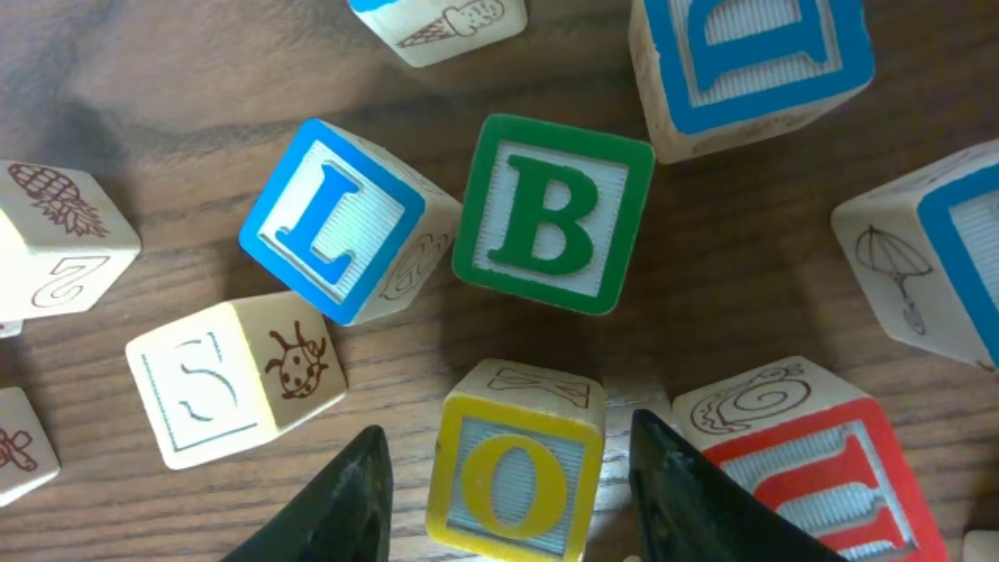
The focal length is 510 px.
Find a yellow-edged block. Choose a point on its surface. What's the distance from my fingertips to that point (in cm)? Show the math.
Where the fingertips would meet: at (493, 464), depth ≈ 9.5 cm
Yellow-edged block: at (519, 459), depth ≈ 9.1 cm
Forward = object depth - fingertip depth = 9.1 - 9.5 = -0.4 cm
Right of the fingertips ≈ 0.5 cm
Down from the fingertips ≈ -0.2 cm
Distance = sqrt(forward^2 + right^2 + down^2) = sqrt((-0.4)^2 + 0.5^2 + (-0.2)^2) = 0.7 cm
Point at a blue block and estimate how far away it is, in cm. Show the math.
Position in the image: (334, 203)
Edges: (287, 285), (371, 158)
Span in pixels = sqrt((371 - 287)^2 + (285 - 158)^2) = 152 px
True span ≈ 3.0 cm
Depth = focal length * true span / span in pixels = 510 * 3.0 / 152 = 10.1 cm
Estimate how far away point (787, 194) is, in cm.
10.7
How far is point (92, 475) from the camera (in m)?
0.150
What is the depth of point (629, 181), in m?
0.085
